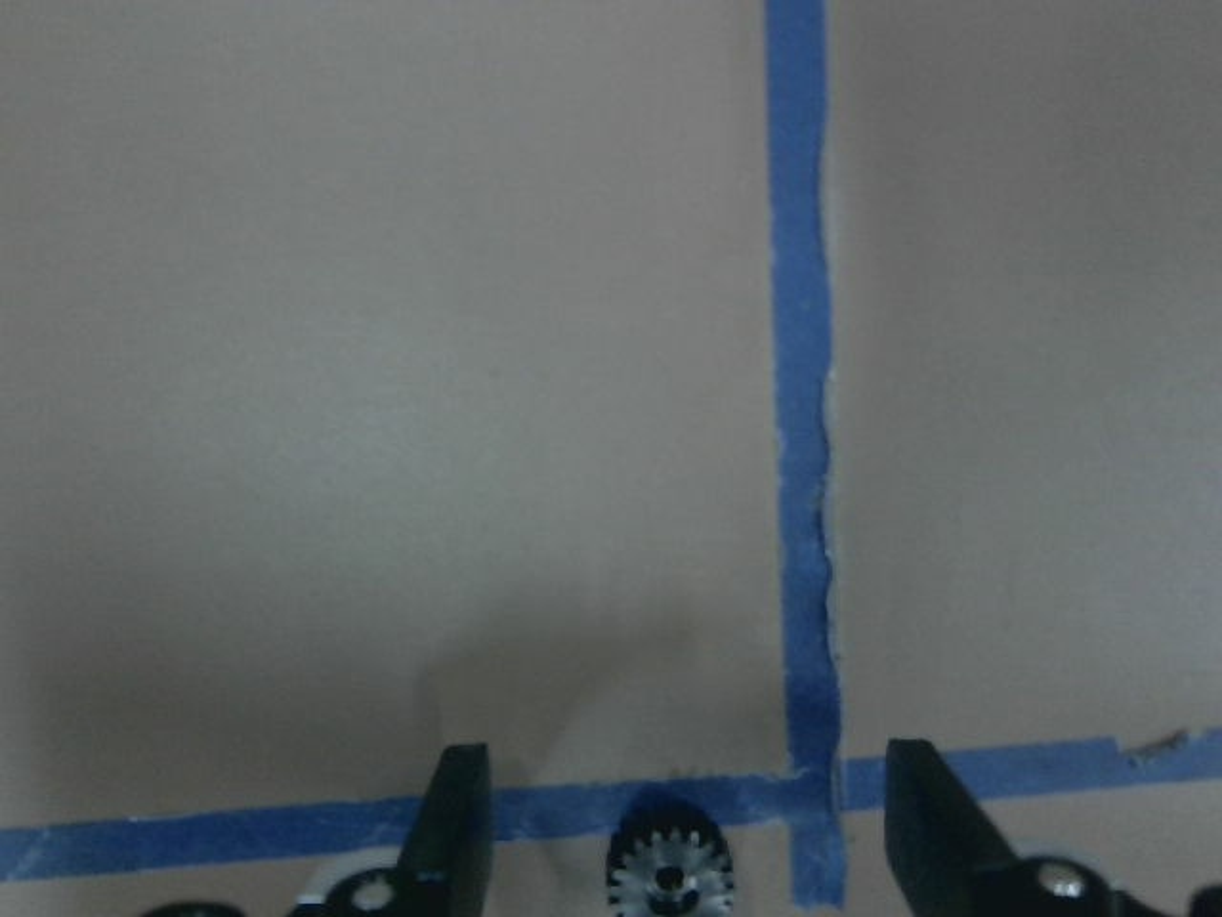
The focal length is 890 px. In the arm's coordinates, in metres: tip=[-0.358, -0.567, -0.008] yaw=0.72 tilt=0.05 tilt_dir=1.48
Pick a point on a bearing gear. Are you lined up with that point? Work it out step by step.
Bearing gear: pixel (667, 877)
Where the gripper would land: (684, 779)
Error right in the image ≈ -0.004 m
Error up in the image ≈ -0.014 m
Image right, in the arm's axes = (cos(yaw), sin(yaw)) = (cos(0.72), sin(0.72)) = (0.752, 0.659)
Image up, in the arm's axes = (-sin(yaw), cos(yaw)) = (-0.659, 0.752)
Move = error right * image right + error up * image up = -0.004 * (0.752, 0.659) + (-0.014) * (-0.659, 0.752) = (0.006, -0.013) m
New position = tip + move = (-0.358, -0.567) + (0.006, -0.013) = (-0.352, -0.580) m
Length of the move = sqrt(0.006^2 + (-0.013)^2) = 0.014 m
Lined up (within 0.02 m)? 0.014 < 0.02, so yes
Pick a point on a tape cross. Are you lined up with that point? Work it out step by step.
Tape cross: pixel (814, 780)
Where the gripper would land: (684, 779)
Error right in the image ≈ 0.023 m
Error up in the image ≈ 0.000 m
Image right, in the arm's axes = (cos(yaw), sin(yaw)) = (cos(0.72), sin(0.72)) = (0.752, 0.659)
Image up, in the arm's axes = (-sin(yaw), cos(yaw)) = (-0.659, 0.752)
Move = error right * image right + error up * image up = 0.023 * (0.752, 0.659) + 0.000 * (-0.659, 0.752) = (0.017, 0.015) m
New position = tip + move = (-0.358, -0.567) + (0.017, 0.015) = (-0.341, -0.552) m
Length of the move = sqrt(0.017^2 + 0.015^2) = 0.023 m
Lined up (within 0.02 m)? 0.023 >= 0.02, so no
